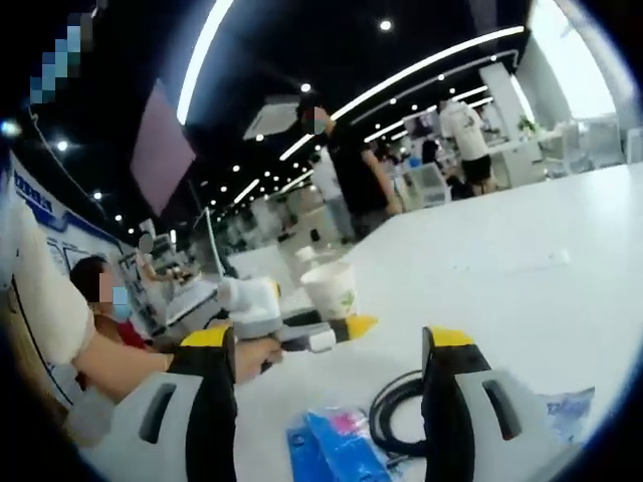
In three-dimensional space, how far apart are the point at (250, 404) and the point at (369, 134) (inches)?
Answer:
215.7
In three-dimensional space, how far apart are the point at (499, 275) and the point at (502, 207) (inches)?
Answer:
16.0
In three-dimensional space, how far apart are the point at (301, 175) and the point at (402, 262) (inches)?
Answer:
171.3
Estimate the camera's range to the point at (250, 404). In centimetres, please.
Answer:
25.7
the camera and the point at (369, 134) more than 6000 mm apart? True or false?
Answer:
false
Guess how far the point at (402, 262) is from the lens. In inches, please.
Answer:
22.0
